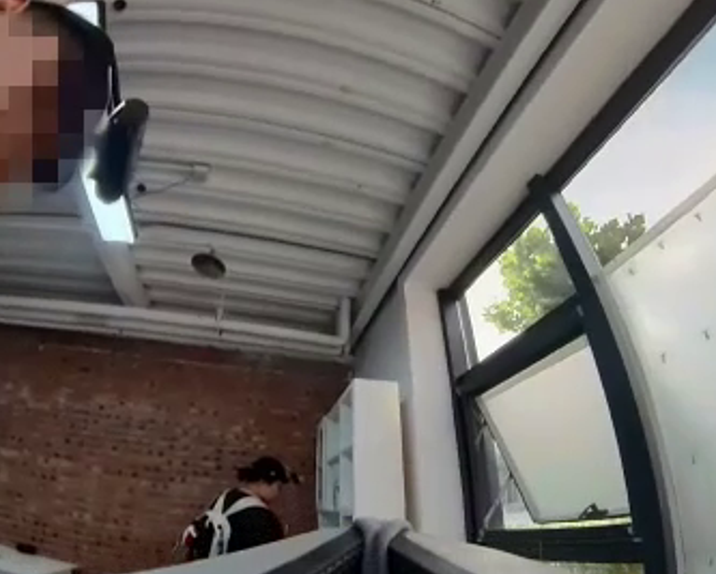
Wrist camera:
Need depth of pixel (377, 218) from the camera. (in meters) Number only.
2.02
For this image, determine the depth of pixel (345, 175). (in meters) Number only.
1.79
depth of pixel (523, 448)
(in meters) Number only.
1.19
Could you check which is nearer to the camera, pixel (115, 299) or pixel (431, 508)?
pixel (431, 508)
What's the camera depth reading for pixel (459, 458) in meters? Number only.
1.41
From the camera, how far is pixel (553, 557) in meters? Number only.
0.78
Could you work out the distance between pixel (553, 557) and pixel (523, 448) in meters? Number only.
0.49
